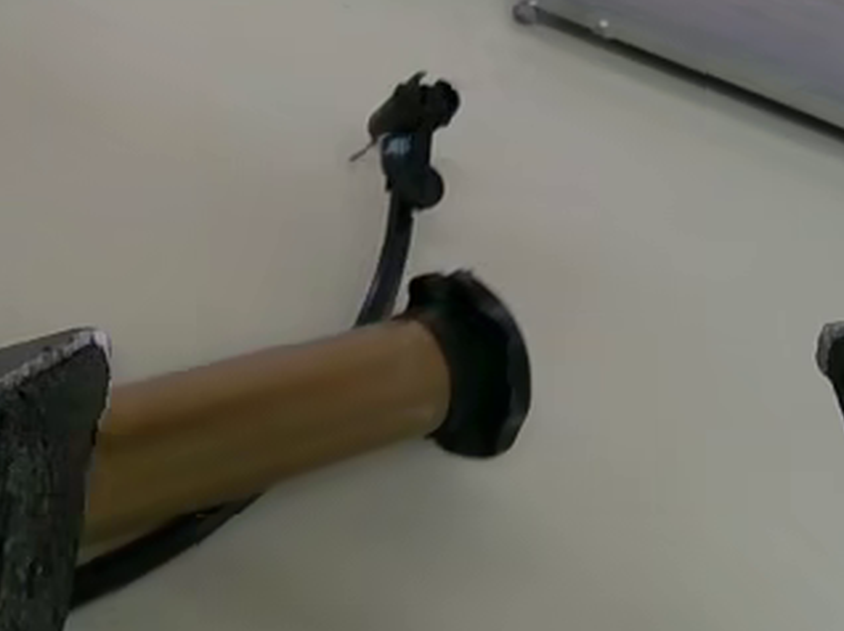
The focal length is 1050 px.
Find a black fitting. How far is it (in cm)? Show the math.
Location: (468, 322)
Opposite edges: (451, 275), (495, 455)
Span in the image = √((495 − 451)² + (455 − 275)²) = 185 px
Physical span ≈ 4.4 cm
Distance from the camera = focal length × physical span / span in the image = 1050 × 4.4 / 185 = 25.0 cm
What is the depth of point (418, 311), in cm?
25.3
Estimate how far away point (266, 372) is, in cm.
22.3
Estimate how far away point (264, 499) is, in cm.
23.8
